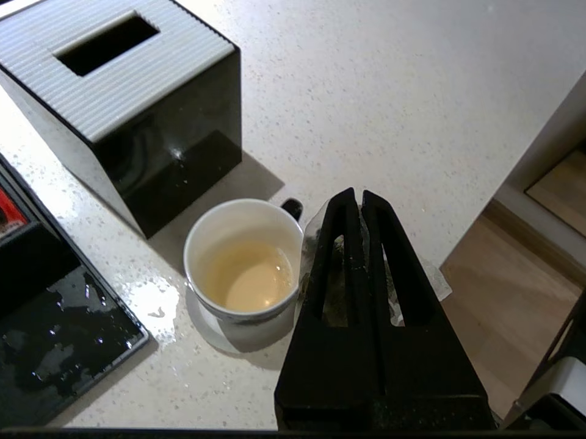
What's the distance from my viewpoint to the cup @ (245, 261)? 360 mm
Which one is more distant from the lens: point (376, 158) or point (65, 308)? point (376, 158)
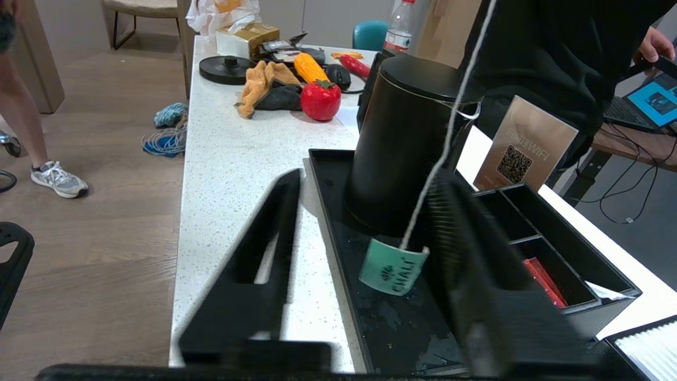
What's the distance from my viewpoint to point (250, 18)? 851 mm
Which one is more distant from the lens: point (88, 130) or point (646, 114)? point (88, 130)
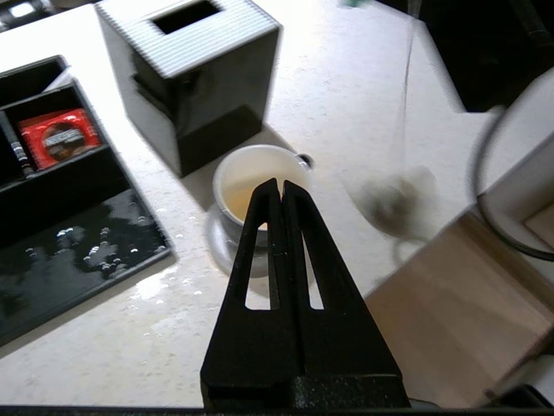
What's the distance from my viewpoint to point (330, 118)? 521 mm
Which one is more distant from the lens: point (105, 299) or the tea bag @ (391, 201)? the tea bag @ (391, 201)
